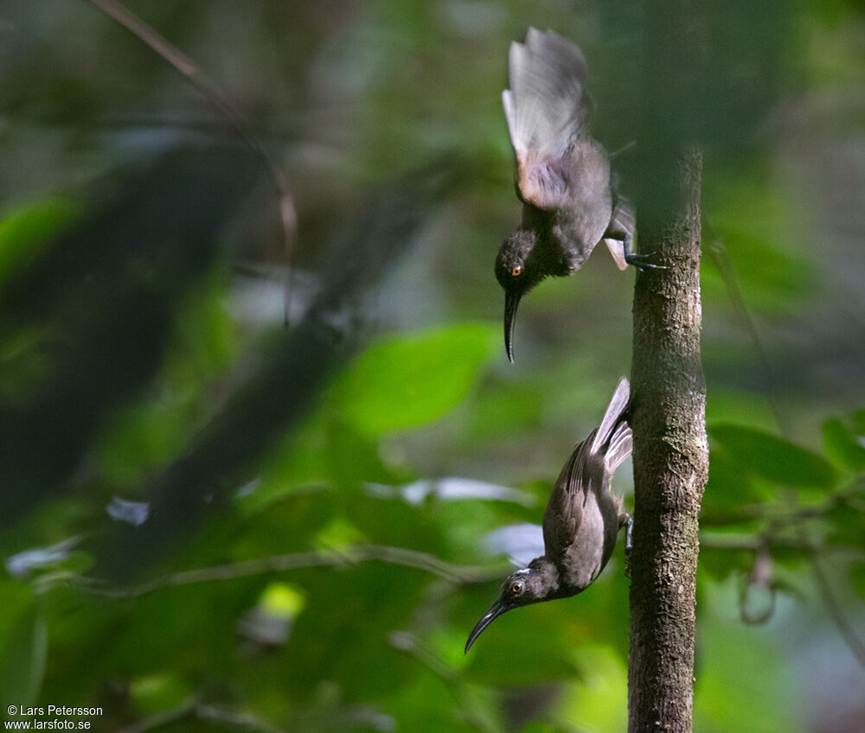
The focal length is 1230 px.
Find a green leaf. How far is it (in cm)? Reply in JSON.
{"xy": [412, 379], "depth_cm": 95.3}
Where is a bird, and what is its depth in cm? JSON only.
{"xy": [557, 175], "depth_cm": 68.2}
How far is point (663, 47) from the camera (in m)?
0.48
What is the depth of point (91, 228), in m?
0.68
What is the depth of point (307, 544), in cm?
90.5
